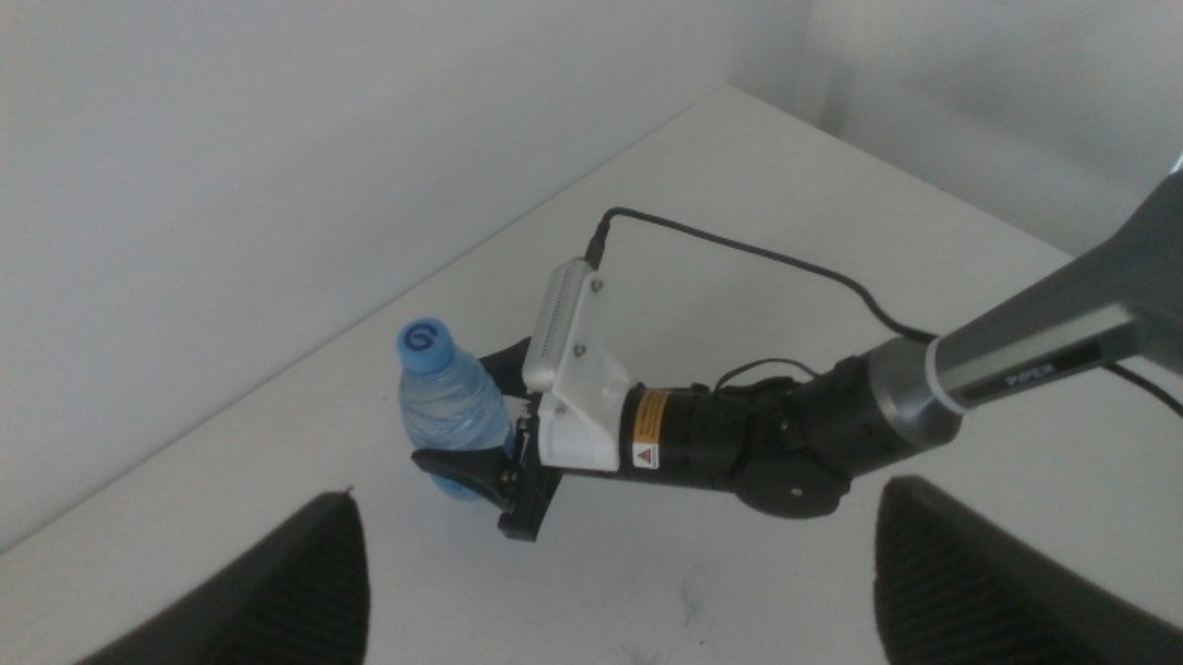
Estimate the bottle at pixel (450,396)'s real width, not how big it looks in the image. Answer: Maybe 5.6 cm.
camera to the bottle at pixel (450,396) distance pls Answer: Depth: 49.2 cm.
